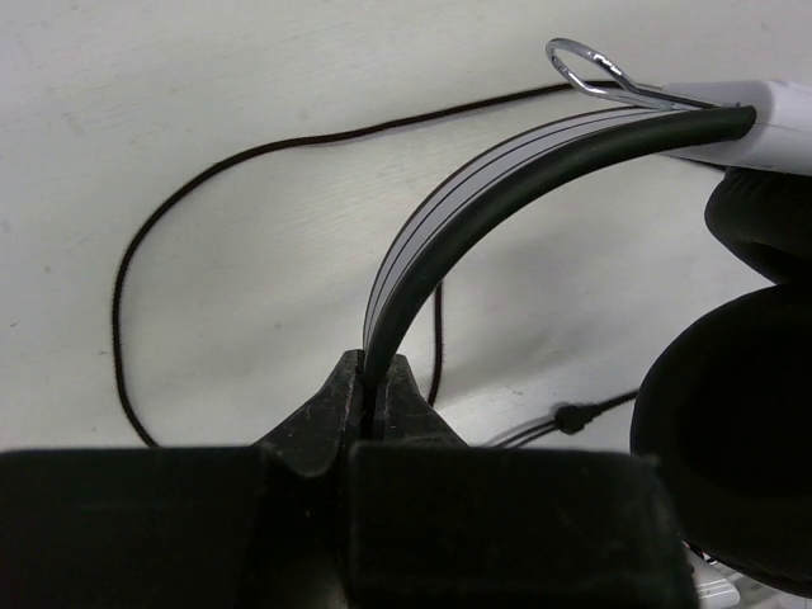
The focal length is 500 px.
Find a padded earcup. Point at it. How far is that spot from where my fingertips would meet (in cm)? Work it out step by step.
Where the fingertips would meet: at (378, 365), depth ≈ 14.9 cm
Padded earcup: at (723, 409), depth ≈ 15.5 cm
Forward = object depth − fingertip depth = 15.5 − 14.9 = 0.6 cm
Right of the fingertips ≈ 10.9 cm
Down from the fingertips ≈ 1.5 cm
Distance = √(forward² + right² + down²) = √(0.6² + 10.9² + 1.5²) = 11.0 cm
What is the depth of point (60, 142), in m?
0.257
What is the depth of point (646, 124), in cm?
9.9
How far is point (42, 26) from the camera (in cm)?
25.2
